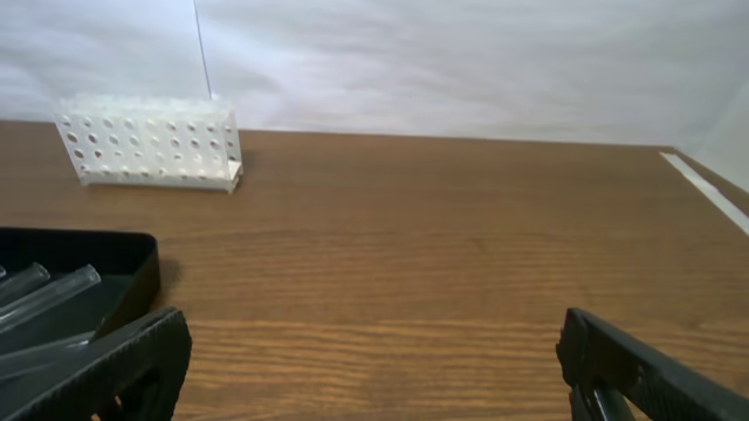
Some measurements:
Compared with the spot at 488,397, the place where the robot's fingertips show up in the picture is higher.
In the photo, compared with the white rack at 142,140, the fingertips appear lower.
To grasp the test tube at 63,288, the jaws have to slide left.
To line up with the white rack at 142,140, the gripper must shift left.
